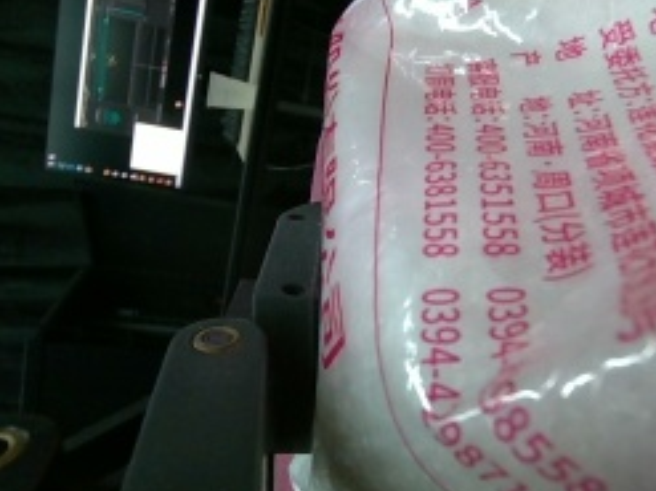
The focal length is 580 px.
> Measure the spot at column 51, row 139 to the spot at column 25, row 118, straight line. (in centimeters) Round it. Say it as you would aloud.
Thirty-one centimetres
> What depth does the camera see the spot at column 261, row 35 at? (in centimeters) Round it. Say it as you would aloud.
One hundred thirty-six centimetres
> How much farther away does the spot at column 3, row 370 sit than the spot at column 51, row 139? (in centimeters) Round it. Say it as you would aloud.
Thirty-nine centimetres
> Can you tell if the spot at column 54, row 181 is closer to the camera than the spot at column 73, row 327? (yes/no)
No
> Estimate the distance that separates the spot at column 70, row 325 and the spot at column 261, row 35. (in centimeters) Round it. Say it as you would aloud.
One hundred fourteen centimetres
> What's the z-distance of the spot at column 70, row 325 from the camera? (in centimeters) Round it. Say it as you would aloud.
One hundred eighty-nine centimetres
